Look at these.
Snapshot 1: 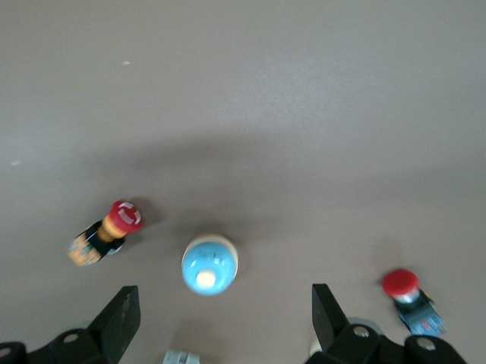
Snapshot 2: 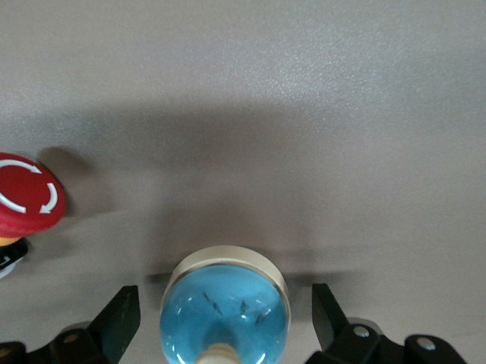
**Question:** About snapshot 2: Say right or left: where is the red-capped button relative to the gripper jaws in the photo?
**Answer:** Left

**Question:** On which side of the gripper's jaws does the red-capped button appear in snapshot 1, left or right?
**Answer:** Left

